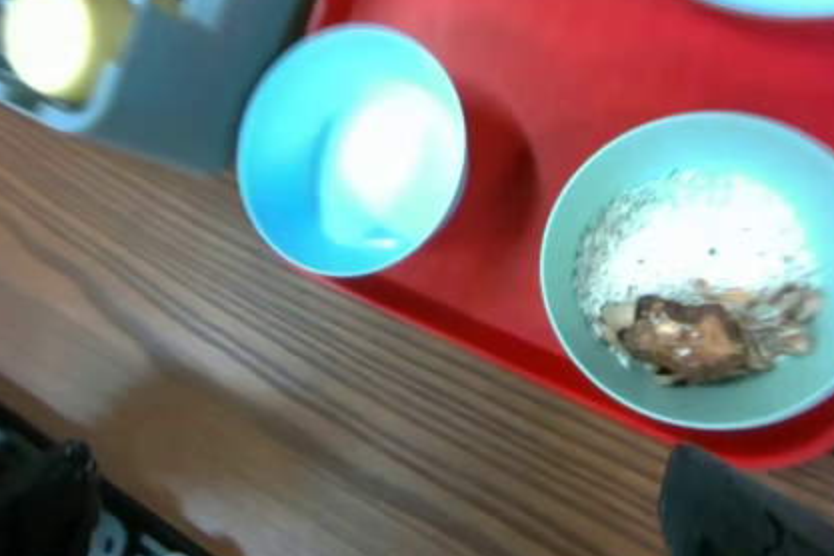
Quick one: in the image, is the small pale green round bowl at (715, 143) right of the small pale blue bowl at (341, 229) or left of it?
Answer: Right.
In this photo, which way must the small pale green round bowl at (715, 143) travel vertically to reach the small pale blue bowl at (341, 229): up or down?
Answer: Down.
